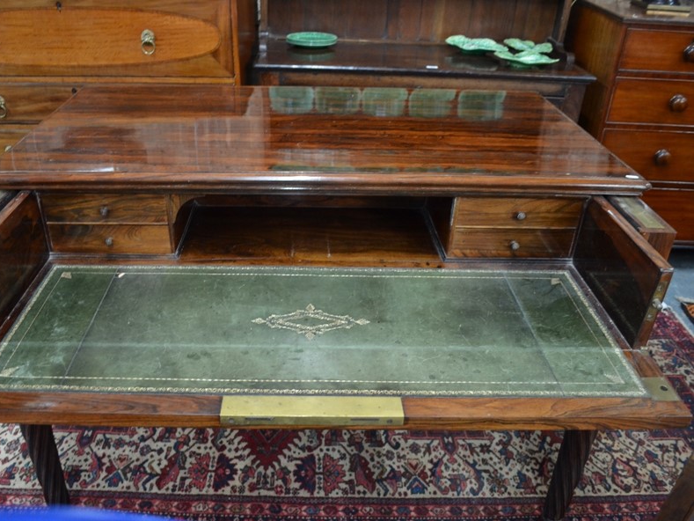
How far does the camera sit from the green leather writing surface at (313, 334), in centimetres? 150.4 centimetres
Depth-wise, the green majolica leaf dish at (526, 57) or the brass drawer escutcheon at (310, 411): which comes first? The brass drawer escutcheon
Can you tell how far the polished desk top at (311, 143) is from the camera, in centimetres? 169.6 centimetres
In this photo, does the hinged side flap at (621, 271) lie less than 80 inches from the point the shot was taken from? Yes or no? Yes
